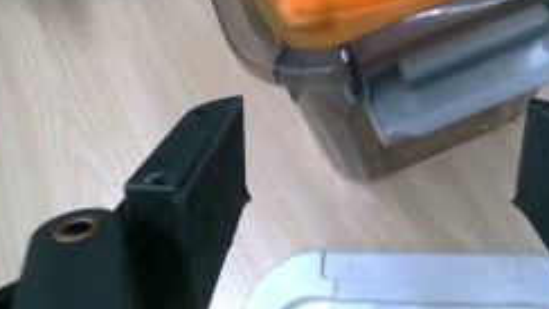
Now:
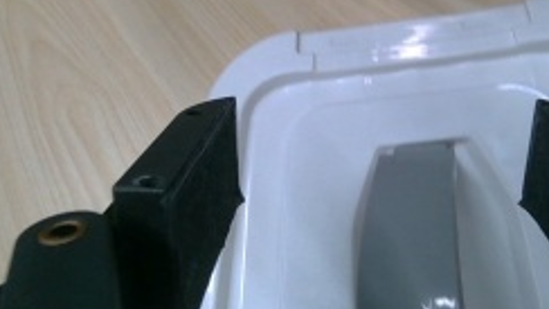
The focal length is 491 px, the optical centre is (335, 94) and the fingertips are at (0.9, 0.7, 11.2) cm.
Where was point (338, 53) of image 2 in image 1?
[356, 279]
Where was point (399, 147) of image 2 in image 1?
out of view
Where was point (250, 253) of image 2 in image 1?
out of view
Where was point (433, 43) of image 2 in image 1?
[438, 284]
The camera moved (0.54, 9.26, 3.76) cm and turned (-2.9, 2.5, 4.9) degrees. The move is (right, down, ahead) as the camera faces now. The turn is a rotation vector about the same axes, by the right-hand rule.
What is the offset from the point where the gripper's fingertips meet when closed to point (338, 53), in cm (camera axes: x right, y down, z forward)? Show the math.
Same point in image 1: (356, 279)
Lens distortion: small
With the camera's turn undone = (356, 279) rotated by (2.9, -2.5, -4.9) degrees = (349, 249)
Shift in y = 249 - 53 = 196 px
Pixels from centre = 249 - 94 = 155 px
Depth = (focal length × move down - pixels from centre × move ahead) / shift = (491 × 9.26 - 155 × 3.76) / 196 = (4546.66 - 582.8) / 196 = 3963.86 / 196 = 20.2 cm
Right of the camera = (x - centre x) × depth / focal length = (338 - 335) × 20.2 / 491 = 0.1 cm
Down from the camera = (y - centre y) × depth / focal length = (53 - 94) × 20.2 / 491 = -1.7 cm
From the fingertips = (right, down, depth) - fingertips = (0.1, -1.7, 20.2) - (0.9, 0.7, 11.2) = (-0.8, -2.4, 9.0) cm
If I closed now, would that point be between the fingertips? no
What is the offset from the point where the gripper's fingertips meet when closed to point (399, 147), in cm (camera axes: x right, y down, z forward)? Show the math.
Same point in image 1: out of view, so can't triangulate
Estimated depth ≈ 16.4 cm
Right of the camera = (x - centre x) × depth / focal length = (399 - 335) × 16.4 / 491 = 2.1 cm
Down from the camera = (y - centre y) × depth / focal length = (147 - 94) × 16.4 / 491 = 1.8 cm
From the fingertips = (right, down, depth) - fingertips = (2.1, 1.8, 16.4) - (0.9, 0.7, 11.2) = (1.2, 1.1, 5.2) cm
If I closed now, would that point be between the fingertips? no
